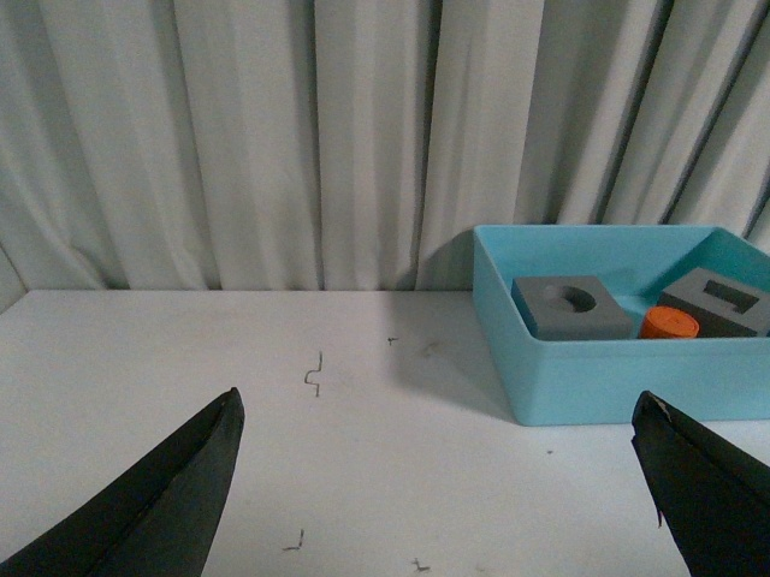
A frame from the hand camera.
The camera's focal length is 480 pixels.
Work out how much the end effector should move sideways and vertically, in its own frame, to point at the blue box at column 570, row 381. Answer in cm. Right 14.9cm, down 19.7cm.
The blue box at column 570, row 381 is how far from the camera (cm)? 40.6cm.
